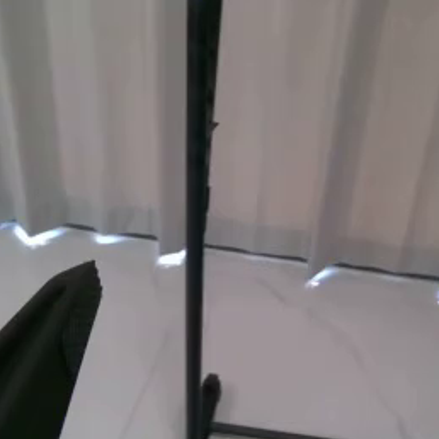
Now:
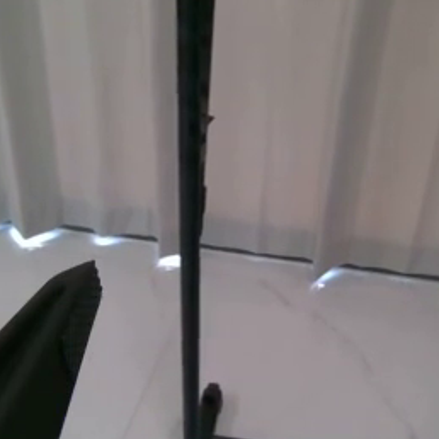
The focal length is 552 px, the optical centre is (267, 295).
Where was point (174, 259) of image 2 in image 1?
[174, 257]
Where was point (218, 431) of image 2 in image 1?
[217, 418]
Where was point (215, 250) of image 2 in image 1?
[213, 249]
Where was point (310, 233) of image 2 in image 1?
[305, 234]
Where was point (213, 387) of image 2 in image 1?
[212, 377]
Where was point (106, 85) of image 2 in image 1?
[110, 90]
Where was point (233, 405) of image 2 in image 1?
[231, 395]
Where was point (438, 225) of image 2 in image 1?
[427, 226]
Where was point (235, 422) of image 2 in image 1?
[233, 411]
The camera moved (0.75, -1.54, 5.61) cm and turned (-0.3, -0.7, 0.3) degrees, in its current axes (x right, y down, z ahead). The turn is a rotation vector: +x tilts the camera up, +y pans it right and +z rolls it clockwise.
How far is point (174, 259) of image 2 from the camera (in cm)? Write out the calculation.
In image 1: (174, 257)
Lens distortion: small
Corrected for the turn = (174, 257) rotated by (0.3, 0.7, -0.3) degrees = (181, 255)
Disparity in x = 181 - 174 = 7 px, too small to triangulate
Depth by eye ≈ 146.4 cm
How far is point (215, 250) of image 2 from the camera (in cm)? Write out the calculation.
In image 1: (213, 249)
Lens distortion: small
Corrected for the turn = (213, 249) rotated by (0.3, 0.7, -0.3) degrees = (220, 246)
Disparity in x = 220 - 215 = 5 px, too small to triangulate
Depth by eye ≈ 152.3 cm
